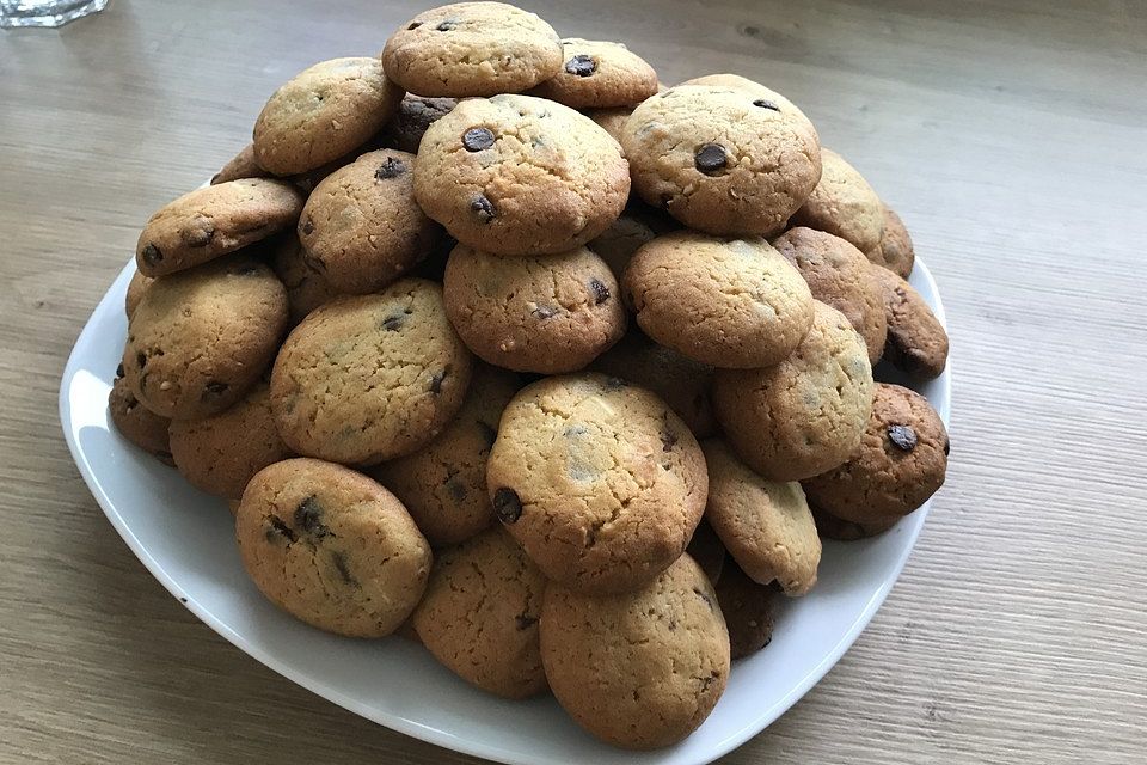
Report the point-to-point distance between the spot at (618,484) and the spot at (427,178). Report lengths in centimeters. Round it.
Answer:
10
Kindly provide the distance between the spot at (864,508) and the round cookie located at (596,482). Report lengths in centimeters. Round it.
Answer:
9
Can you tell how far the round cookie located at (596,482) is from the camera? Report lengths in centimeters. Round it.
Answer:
34
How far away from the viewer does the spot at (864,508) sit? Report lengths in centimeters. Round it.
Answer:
38
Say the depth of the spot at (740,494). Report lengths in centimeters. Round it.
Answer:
36
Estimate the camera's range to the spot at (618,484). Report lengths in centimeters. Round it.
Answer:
34
